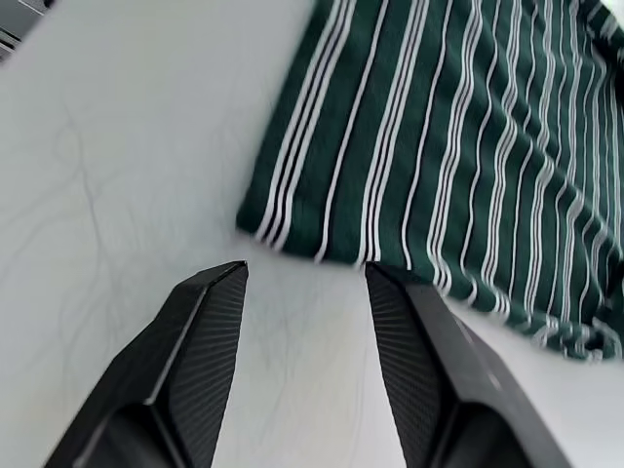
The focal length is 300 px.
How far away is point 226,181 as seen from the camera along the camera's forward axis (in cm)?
11.8

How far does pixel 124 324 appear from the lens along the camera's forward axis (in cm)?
9.9

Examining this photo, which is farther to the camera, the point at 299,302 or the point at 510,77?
the point at 510,77

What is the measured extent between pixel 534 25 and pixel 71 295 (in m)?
0.36

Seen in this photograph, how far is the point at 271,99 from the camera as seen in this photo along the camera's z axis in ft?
0.43

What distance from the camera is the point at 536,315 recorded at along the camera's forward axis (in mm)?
208

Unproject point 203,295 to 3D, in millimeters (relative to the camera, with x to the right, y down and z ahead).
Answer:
(-25, 10, 68)

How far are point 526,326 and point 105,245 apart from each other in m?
0.24

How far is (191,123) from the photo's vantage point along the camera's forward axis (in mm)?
115

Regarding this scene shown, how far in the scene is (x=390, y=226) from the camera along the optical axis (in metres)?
0.15

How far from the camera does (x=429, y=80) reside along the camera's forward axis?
0.558 feet

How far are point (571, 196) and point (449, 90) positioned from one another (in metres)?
0.14

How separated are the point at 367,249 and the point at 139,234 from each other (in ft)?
0.31

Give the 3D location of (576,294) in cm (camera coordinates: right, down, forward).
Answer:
(20.8, 3.4, 23.0)

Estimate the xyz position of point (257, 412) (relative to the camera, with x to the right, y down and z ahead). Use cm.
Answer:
(-2.1, 6.5, 12.0)

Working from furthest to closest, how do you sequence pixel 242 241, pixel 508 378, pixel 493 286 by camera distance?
pixel 493 286, pixel 242 241, pixel 508 378

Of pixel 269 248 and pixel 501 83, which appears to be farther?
pixel 501 83

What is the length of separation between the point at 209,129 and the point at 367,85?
8.4cm

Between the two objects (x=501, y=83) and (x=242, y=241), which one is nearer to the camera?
(x=242, y=241)

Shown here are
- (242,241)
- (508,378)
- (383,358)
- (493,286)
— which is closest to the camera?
(508,378)

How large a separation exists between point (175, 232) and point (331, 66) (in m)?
0.11

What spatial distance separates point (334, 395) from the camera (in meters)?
0.13

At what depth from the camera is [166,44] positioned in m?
0.11
